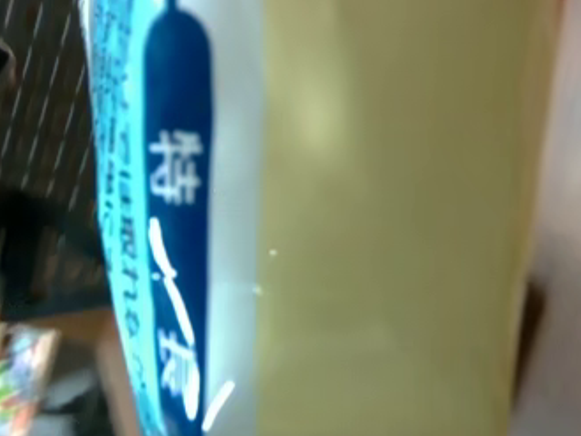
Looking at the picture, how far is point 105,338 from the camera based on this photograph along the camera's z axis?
84.8cm

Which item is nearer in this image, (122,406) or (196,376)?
(196,376)

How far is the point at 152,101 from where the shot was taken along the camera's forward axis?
0.073 metres

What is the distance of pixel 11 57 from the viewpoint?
23.8 centimetres

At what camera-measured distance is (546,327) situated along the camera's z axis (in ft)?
0.779

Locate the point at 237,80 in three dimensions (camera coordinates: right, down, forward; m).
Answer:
(-0.007, -0.018, 0.073)

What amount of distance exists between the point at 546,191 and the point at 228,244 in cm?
21.3

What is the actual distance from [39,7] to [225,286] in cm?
46.9

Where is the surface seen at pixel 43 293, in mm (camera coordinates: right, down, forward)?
(-116, 36, 266)

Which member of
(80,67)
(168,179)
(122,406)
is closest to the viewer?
(168,179)

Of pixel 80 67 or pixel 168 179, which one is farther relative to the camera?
pixel 80 67

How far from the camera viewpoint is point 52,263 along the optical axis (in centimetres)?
26.7

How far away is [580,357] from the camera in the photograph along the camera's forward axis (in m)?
0.223

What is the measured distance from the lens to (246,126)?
7.4 cm

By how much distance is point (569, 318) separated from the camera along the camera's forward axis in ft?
0.754

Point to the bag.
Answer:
(387, 187)

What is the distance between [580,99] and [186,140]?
224 millimetres

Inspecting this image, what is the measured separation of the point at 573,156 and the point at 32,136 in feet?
1.406
